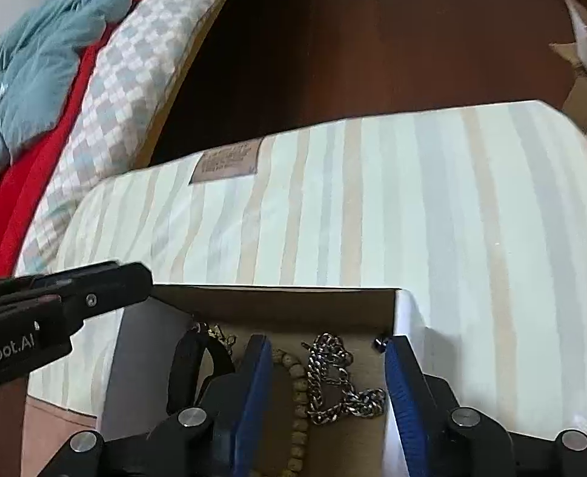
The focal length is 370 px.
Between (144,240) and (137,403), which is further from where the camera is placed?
(144,240)

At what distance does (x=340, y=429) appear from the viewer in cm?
20.4

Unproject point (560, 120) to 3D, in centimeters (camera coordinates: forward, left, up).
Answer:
(21.8, -19.8, 9.1)

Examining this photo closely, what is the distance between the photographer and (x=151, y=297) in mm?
247

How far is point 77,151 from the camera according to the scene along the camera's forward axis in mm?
510

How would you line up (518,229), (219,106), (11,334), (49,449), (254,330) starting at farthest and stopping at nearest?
(219,106)
(49,449)
(254,330)
(518,229)
(11,334)

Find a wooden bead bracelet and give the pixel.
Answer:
(297,421)

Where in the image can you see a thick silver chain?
[340,385]

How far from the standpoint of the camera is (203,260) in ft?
1.015

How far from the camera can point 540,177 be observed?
8.28 inches

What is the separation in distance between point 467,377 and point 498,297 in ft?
0.170

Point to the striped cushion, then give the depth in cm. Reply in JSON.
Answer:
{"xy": [391, 215], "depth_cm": 25.4}

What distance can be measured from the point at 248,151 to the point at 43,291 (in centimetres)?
25.4

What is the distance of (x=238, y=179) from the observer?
335mm

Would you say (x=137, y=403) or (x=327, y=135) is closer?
(x=137, y=403)

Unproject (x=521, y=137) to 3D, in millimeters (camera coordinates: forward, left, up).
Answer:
(230, -165, 76)

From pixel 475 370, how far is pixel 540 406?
0.152 ft

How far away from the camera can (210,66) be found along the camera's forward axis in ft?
4.647

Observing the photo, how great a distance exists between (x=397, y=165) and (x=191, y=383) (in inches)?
8.17

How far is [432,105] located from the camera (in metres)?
0.866
